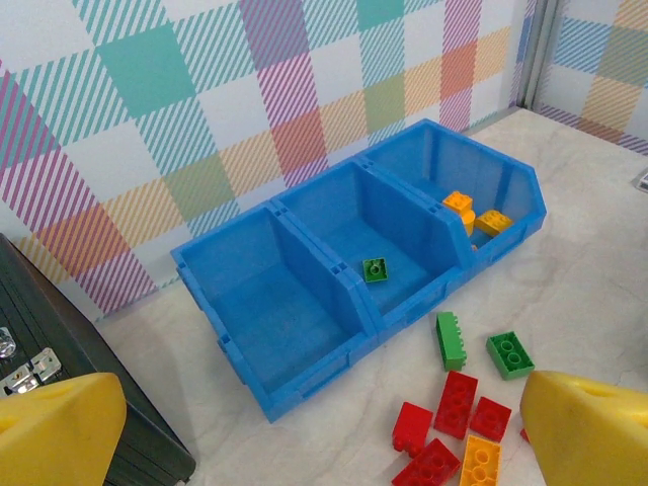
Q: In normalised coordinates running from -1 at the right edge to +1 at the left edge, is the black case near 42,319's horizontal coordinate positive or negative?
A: positive
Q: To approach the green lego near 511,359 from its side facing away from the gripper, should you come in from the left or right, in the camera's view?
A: right
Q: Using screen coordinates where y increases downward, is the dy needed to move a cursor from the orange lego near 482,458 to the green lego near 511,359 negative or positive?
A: negative
